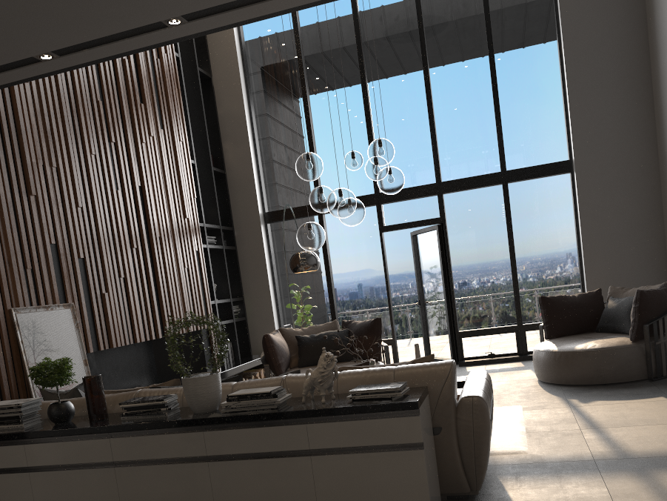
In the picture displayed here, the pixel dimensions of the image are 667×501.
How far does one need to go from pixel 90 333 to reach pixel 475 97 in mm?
5944

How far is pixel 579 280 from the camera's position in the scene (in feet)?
28.4

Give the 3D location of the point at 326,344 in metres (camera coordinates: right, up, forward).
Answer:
(-0.09, -1.11, 7.55)

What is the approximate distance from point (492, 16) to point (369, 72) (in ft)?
5.69

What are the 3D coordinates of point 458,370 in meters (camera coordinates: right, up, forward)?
(1.65, -1.57, 8.40)

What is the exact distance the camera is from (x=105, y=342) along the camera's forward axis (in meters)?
5.87

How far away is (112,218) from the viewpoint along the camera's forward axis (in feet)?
20.8

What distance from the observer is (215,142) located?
31.8ft

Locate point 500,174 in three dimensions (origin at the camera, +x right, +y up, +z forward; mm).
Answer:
(2212, 981, 8855)

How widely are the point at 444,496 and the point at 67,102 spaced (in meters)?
4.72

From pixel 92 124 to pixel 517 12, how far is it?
18.6 feet

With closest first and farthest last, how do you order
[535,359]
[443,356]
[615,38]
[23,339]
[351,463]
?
1. [351,463]
2. [23,339]
3. [535,359]
4. [615,38]
5. [443,356]

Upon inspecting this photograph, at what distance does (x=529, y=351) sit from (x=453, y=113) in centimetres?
338

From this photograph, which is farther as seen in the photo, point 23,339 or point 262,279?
point 262,279

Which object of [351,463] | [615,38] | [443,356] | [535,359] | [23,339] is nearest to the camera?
[351,463]

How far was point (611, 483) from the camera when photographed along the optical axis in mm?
3495

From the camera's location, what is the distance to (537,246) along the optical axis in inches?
347

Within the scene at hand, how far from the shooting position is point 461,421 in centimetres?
339

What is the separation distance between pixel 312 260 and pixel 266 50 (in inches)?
173

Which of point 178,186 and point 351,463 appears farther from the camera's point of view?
point 178,186

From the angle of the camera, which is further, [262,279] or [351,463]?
[262,279]

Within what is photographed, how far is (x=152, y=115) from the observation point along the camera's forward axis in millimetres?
7523

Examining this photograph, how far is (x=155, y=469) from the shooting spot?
11.1 feet
